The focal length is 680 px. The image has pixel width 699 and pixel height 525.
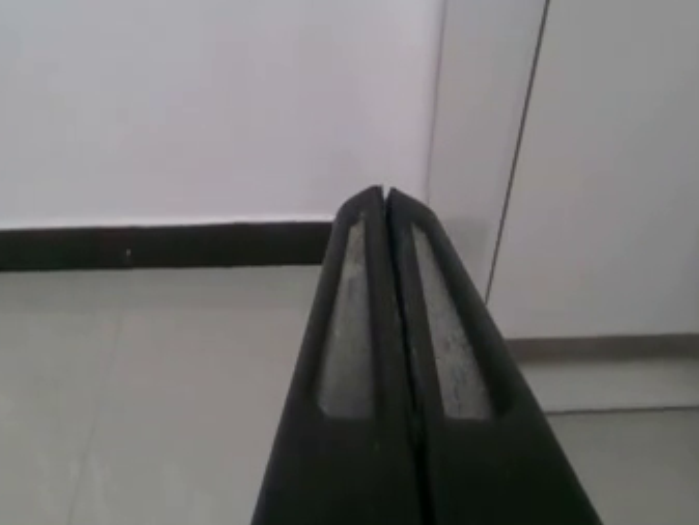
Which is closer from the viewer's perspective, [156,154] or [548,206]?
[548,206]

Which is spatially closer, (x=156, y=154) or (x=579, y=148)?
(x=579, y=148)

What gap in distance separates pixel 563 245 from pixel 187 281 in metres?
0.40

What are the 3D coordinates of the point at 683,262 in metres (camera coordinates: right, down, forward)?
(0.249, 0.000, 0.513)

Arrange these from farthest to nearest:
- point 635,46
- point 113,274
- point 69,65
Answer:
point 113,274 > point 69,65 > point 635,46

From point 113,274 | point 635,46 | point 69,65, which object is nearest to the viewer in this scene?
point 635,46

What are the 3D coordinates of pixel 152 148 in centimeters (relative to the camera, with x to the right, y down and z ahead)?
(-19.0, -11.0, 64.0)

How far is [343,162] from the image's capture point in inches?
26.43

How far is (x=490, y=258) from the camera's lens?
49.0 centimetres

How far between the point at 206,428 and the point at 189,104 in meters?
0.29

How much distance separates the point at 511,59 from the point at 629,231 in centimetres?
17.0

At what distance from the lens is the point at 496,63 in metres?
0.40

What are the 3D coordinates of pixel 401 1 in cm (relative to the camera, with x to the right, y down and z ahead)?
(4.4, -22.4, 57.3)

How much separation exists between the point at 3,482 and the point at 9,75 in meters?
0.35

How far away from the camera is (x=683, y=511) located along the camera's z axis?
0.59 metres

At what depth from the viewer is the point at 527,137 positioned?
1.375 ft

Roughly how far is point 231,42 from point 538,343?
1.271 ft

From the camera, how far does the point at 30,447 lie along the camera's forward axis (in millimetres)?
588

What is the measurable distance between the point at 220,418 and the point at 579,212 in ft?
1.17

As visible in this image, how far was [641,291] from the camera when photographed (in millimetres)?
530

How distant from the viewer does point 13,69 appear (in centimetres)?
57.8

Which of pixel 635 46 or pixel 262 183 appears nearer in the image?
pixel 635 46

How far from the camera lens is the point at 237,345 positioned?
66.6cm
